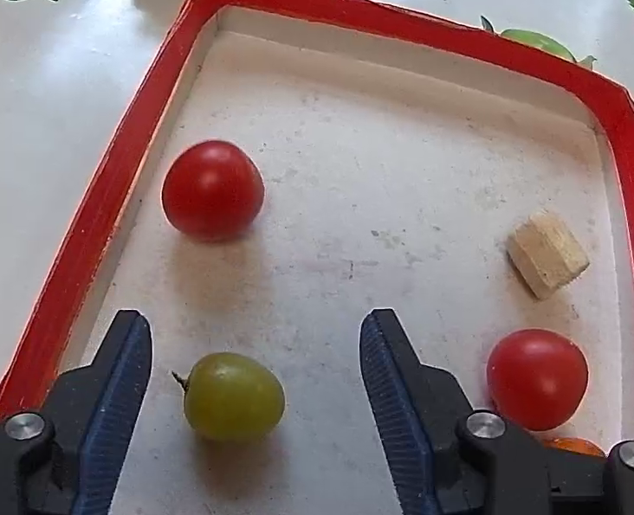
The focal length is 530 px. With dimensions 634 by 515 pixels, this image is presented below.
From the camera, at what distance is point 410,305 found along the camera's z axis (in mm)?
182

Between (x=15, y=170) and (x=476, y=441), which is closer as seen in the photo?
(x=476, y=441)

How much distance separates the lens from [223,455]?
151 millimetres

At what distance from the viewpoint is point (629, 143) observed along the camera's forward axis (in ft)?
0.702

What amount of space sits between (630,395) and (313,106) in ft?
0.574

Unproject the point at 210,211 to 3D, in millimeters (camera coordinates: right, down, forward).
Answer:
(-32, -14, 161)

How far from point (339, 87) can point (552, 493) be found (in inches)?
7.30

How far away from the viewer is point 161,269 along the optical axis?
17.3 centimetres

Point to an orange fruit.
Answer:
[580, 446]

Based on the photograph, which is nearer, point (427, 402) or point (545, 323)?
point (427, 402)

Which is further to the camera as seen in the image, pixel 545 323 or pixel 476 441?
pixel 545 323

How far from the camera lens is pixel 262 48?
0.225 meters

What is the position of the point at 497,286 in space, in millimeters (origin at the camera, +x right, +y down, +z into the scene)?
(67, 12, 191)

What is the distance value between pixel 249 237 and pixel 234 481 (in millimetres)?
82

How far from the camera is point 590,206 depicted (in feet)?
0.713

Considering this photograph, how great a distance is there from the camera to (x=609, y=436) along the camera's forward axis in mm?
172

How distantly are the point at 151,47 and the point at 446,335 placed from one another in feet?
0.572

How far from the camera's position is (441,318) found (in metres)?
0.182
